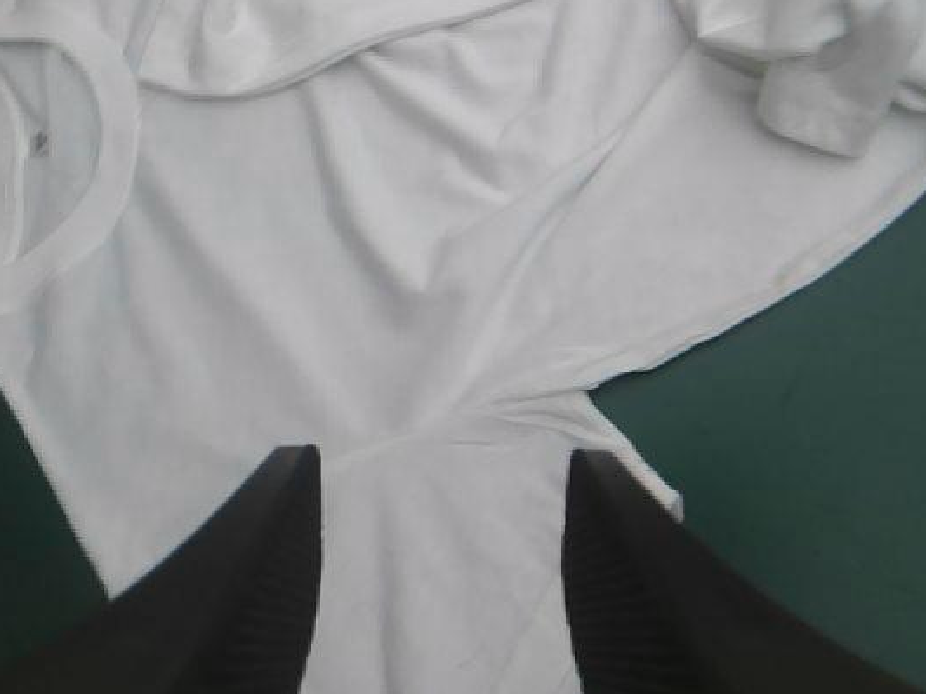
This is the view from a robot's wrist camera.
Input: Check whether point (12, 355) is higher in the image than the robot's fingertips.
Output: Yes.
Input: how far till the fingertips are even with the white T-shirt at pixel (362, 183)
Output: Approximately 30.3 centimetres.
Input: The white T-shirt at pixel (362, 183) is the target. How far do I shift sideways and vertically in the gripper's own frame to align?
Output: Left 3.6 centimetres / down 2.9 centimetres.
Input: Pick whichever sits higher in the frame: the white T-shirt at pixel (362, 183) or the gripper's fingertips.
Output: The white T-shirt at pixel (362, 183).
